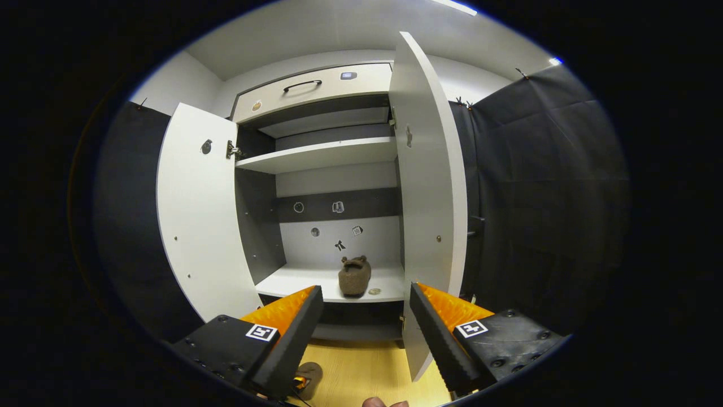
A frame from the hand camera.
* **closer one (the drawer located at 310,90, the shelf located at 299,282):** The drawer
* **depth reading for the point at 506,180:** 79.1 cm
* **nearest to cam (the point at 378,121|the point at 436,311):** The point at 436,311
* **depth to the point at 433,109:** 15.6 cm
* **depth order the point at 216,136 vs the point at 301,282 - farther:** The point at 301,282
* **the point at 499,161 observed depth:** 83.3 cm
